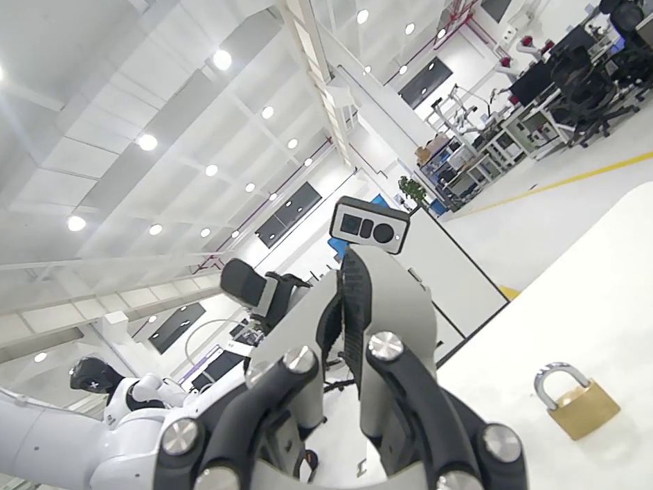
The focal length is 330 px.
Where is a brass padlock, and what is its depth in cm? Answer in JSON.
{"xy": [578, 407], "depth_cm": 25.0}
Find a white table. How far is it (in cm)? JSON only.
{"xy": [641, 252], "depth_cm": 36.5}
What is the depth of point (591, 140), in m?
3.902
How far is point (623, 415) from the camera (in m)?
0.239
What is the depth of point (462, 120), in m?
5.768
